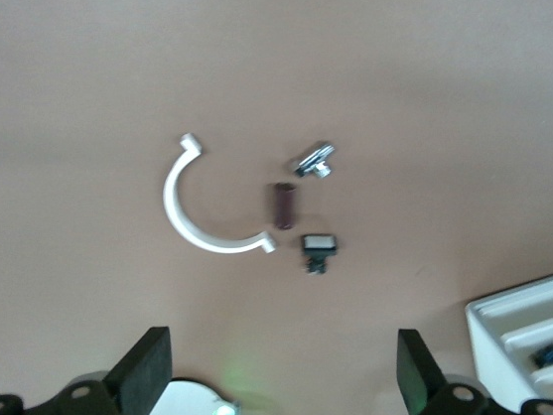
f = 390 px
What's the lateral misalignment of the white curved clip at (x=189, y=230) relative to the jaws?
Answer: 15.8 cm to the left
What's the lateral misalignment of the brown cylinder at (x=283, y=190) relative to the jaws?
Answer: 2.3 cm to the left
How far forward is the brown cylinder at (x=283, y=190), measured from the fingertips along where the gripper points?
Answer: 36.2 cm
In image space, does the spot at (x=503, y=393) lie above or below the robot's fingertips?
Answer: below
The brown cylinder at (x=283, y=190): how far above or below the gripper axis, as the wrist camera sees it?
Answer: 5.0 cm up
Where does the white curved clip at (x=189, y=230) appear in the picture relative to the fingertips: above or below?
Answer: above
